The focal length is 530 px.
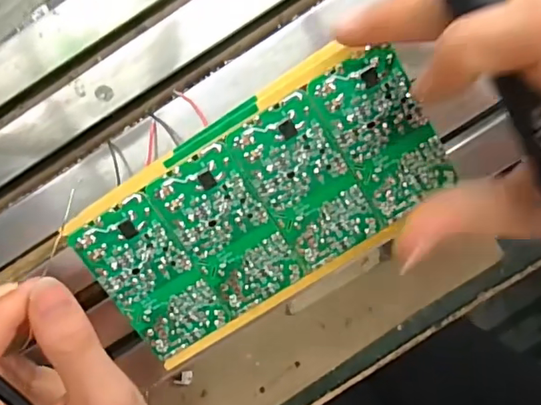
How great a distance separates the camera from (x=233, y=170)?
0.757ft

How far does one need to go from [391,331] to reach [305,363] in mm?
56

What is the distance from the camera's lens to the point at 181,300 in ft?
0.80

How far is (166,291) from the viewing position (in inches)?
9.47

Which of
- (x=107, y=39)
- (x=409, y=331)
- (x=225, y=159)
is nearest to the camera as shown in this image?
(x=225, y=159)

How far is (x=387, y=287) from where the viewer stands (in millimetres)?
327

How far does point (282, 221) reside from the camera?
9.45 inches

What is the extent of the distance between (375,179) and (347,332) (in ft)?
0.41

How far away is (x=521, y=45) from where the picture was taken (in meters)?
0.14

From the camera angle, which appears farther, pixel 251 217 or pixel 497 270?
pixel 497 270

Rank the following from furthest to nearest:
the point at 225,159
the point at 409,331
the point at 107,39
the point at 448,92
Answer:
the point at 409,331
the point at 107,39
the point at 225,159
the point at 448,92

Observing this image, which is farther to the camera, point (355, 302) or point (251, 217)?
point (355, 302)

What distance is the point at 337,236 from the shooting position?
0.25m

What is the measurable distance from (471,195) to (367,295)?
0.486ft

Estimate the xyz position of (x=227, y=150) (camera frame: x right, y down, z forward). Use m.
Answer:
(-0.018, -0.022, 0.227)

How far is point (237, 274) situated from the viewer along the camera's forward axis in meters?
0.24

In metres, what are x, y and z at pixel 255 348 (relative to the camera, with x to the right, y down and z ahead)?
(-0.009, 0.091, 0.329)

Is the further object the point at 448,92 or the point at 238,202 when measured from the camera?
the point at 238,202

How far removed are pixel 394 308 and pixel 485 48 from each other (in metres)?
0.21

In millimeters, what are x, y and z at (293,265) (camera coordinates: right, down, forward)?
(10, 29, 246)

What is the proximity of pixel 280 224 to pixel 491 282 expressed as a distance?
0.520 feet

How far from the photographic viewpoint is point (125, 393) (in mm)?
221

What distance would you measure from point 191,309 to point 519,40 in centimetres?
17.0
